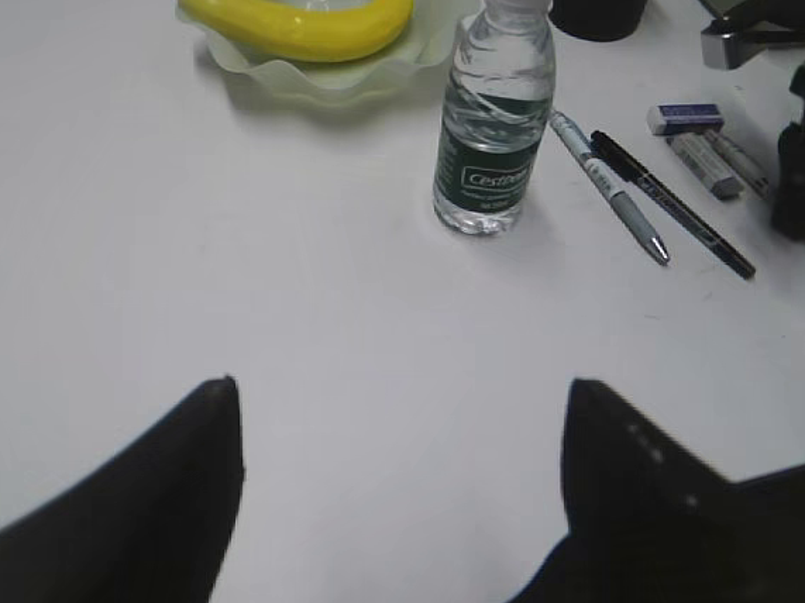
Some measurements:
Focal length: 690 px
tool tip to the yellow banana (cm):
42.8
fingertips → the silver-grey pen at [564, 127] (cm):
41.2
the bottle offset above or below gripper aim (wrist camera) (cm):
up by 1.6
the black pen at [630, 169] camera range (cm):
46.9
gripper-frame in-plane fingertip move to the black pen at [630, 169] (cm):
right by 16.1, down by 5.0
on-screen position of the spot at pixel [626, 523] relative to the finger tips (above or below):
below
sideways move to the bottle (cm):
right by 5.4
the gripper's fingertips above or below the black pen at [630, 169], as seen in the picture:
below
